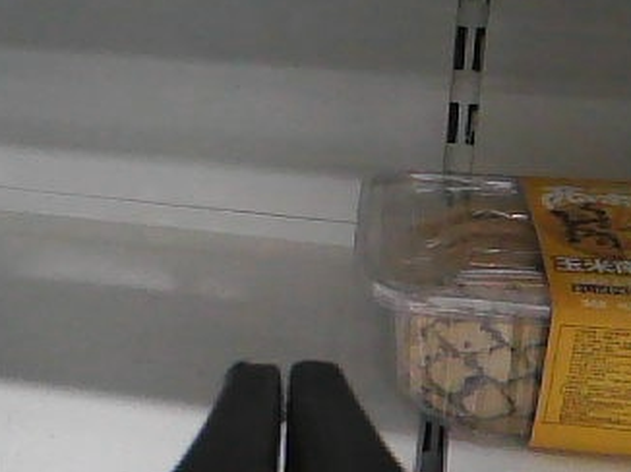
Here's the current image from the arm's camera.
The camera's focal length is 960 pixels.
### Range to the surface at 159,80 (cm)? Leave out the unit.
65.0

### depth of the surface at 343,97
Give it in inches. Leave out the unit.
24.7

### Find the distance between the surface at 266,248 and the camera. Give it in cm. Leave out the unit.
66.1

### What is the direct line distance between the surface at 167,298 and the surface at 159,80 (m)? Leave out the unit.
0.156

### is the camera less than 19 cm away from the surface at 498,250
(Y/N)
N

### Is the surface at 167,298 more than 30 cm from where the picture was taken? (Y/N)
Y

